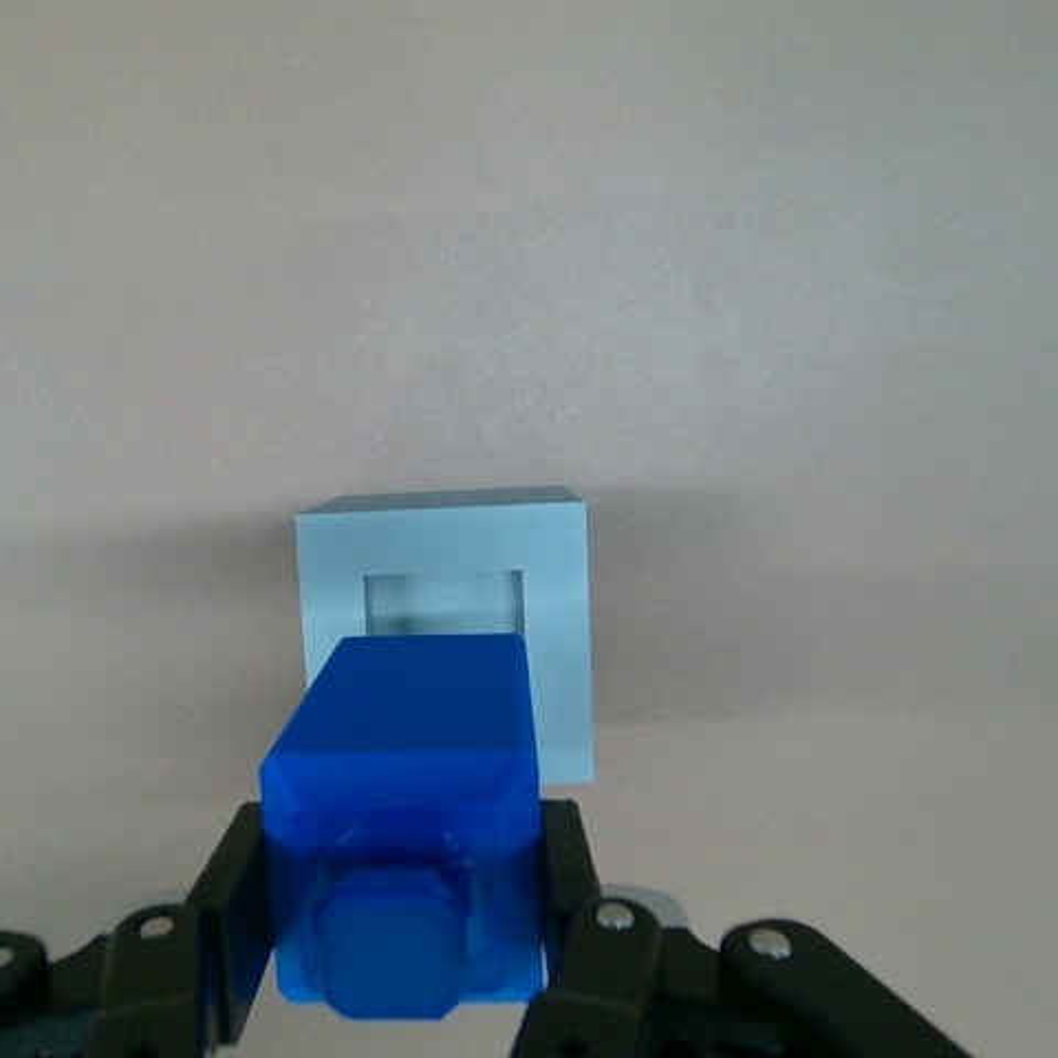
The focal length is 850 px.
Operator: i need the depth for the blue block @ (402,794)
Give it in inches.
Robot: 5.5 in
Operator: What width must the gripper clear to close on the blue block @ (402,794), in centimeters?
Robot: 4.5 cm
